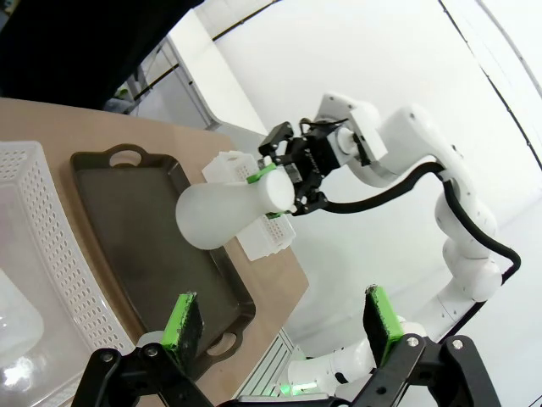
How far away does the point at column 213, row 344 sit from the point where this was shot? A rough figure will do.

~49 centimeters

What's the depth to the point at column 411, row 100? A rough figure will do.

~137 centimeters

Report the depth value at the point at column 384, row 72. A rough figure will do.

~138 centimeters

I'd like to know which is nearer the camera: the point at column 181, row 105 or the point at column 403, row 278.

the point at column 403, row 278

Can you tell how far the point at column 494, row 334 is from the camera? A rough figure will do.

~134 centimeters

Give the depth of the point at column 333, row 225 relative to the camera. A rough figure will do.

~164 centimeters

